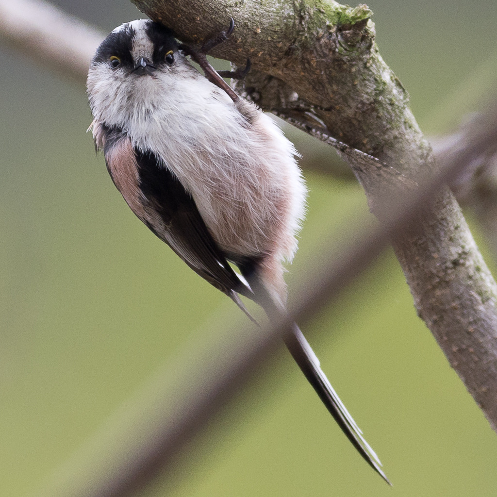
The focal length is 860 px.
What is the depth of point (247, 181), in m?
0.230
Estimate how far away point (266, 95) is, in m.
0.219
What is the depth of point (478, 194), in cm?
26.1
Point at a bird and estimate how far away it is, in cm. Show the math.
Position in the image: (205, 176)
Edge pixels: (115, 29), (386, 478)
Apparent size = sqrt((386 - 115)**2 + (478 - 29)**2) = 524 px
True size ~ 13.5 cm
Distance from the camera = focal length * true size / apparent size = 860 * 13.5 / 524 = 22.2 cm
